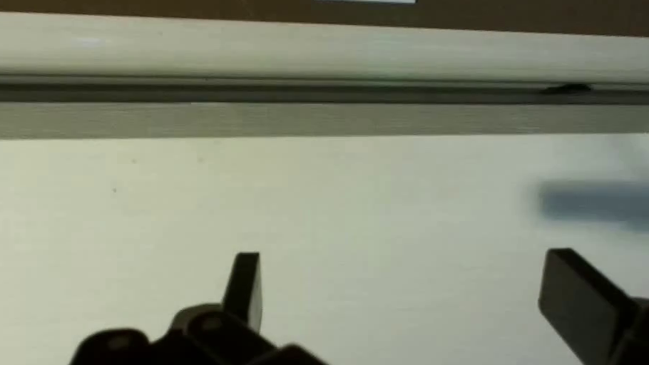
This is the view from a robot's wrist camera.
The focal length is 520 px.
Under 13 inches from the camera, the point at x=462, y=254?
Answer:
No.
how far away is the point at x=364, y=11 from the camera in this shot
Roughly is fine. Don't use digits.
Answer:
Twenty-four inches.
What's the distance from my viewpoint to the point at x=75, y=227? Roughly is fine. Don't use digits.
Answer:
Twenty-one inches.
